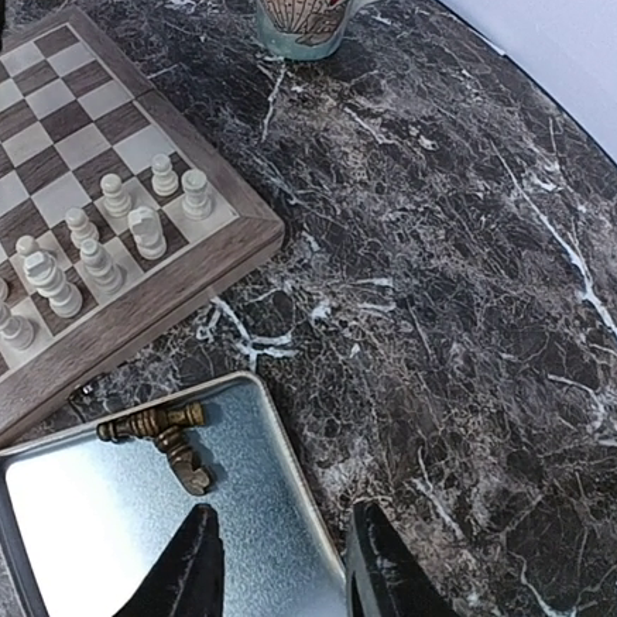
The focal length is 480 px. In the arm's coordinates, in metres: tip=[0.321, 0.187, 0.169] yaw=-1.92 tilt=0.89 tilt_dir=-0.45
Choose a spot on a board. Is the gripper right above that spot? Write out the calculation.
Board: at (72, 115)
Going straight down, the gripper lands at: (249, 505)
Gap right in the picture ≈ -0.130 m
Gap up in the picture ≈ 0.236 m
Picture right, in the arm's axes = (cos(yaw), sin(yaw)) = (cos(-1.92), sin(-1.92)) = (-0.342, -0.940)
Picture up, in the arm's axes = (-sin(yaw), cos(yaw)) = (0.940, -0.342)
Move = gap right × picture right + gap up × picture up = -0.130 × (-0.342, -0.940) + 0.236 × (0.940, -0.342) = (0.266, 0.041) m
New position = tip + move = (0.321, 0.187) + (0.266, 0.041) = (0.587, 0.228) m
Length of the move = √(0.266² + 0.041²) = 0.269 m
Lined up (within 0.02 m)? 0.269 ≥ 0.02, so no
